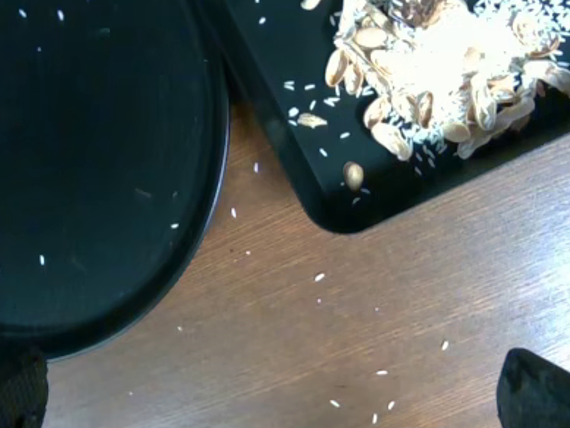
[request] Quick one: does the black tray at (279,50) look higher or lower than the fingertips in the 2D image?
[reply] higher
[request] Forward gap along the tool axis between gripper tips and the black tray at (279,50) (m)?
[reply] about 0.239 m
